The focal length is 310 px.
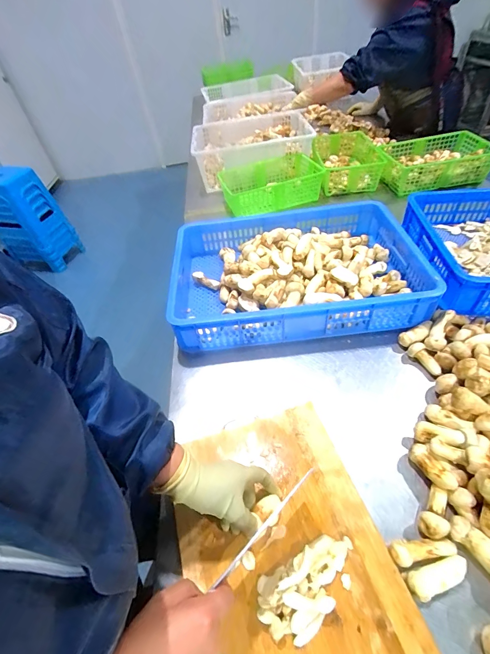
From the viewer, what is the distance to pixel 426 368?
635mm

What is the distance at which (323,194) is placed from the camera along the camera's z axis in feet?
4.019

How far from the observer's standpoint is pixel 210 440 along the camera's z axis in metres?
0.551

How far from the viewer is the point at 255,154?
1270 millimetres

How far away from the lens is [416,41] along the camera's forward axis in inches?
61.77

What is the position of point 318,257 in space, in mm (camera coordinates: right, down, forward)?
(187, -176, 796)

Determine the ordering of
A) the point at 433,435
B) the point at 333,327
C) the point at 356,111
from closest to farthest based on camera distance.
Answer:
the point at 433,435 < the point at 333,327 < the point at 356,111

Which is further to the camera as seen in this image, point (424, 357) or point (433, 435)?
point (424, 357)

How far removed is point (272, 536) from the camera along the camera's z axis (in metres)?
0.450

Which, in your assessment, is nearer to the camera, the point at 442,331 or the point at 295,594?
the point at 295,594

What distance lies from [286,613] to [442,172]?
1368mm

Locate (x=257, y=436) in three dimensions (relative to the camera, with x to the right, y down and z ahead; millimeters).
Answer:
(22, 193, 553)

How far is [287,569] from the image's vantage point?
16.44 inches

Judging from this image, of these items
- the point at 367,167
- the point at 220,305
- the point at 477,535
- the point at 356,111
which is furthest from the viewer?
the point at 356,111

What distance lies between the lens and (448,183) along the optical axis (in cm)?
118.1

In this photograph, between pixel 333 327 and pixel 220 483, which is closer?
pixel 220 483

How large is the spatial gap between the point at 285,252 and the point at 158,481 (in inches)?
24.52

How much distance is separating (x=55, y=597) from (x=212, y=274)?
806 millimetres

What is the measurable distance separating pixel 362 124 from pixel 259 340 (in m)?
1.726

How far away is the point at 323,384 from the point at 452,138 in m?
1.306

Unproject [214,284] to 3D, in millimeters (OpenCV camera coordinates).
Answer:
(-82, -116, 847)

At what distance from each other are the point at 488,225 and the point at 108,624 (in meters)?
1.217

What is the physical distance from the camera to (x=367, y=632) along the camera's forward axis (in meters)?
0.382
